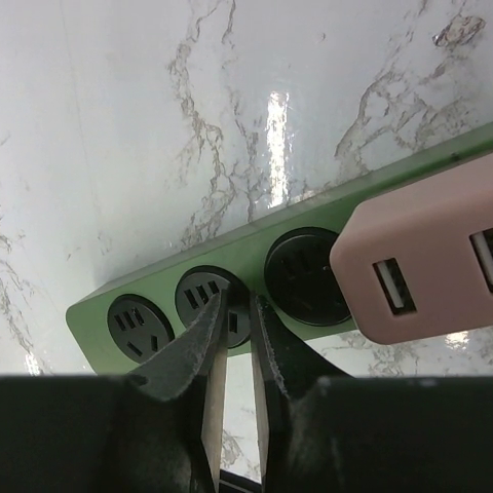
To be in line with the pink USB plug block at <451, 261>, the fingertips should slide 4.0 cm right.
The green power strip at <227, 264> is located 1.5 cm from the end effector's fingertips.
